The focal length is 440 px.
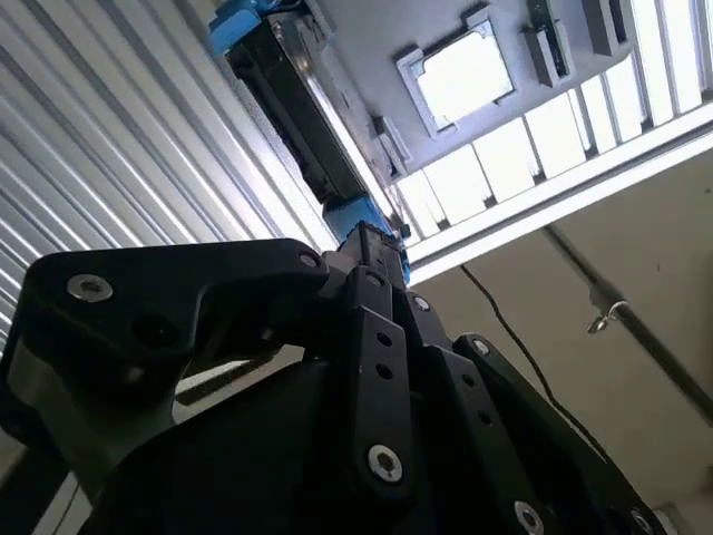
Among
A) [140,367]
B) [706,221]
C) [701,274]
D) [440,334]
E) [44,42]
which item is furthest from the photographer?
[701,274]

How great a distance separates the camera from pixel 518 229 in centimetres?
35.1

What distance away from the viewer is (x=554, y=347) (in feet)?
4.276

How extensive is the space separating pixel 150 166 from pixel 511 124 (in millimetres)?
262

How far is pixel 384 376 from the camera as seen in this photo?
0.286 ft

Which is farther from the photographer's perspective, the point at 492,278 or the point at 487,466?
the point at 492,278

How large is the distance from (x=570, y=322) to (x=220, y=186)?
119.4cm

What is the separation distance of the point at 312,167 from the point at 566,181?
24.2 cm

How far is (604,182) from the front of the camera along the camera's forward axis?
1.083ft

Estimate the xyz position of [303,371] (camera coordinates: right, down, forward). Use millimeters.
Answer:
(-10, 21, 87)

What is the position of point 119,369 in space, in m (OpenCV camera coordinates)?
(-0.035, 0.016, 0.066)

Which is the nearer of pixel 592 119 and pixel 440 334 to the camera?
pixel 440 334

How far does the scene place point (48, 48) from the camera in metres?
0.280

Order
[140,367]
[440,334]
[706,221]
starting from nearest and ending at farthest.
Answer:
[140,367] < [440,334] < [706,221]

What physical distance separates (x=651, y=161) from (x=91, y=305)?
0.373m

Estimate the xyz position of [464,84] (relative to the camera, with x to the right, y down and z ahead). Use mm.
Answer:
(69, -113, 275)

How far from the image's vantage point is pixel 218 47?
13.7cm

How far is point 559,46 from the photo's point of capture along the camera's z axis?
25.5 cm

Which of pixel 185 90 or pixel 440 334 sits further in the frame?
pixel 185 90

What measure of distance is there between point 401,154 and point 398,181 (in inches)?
0.86

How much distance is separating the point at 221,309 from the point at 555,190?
0.309 meters

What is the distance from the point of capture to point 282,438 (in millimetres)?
71

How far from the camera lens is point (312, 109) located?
0.154 m
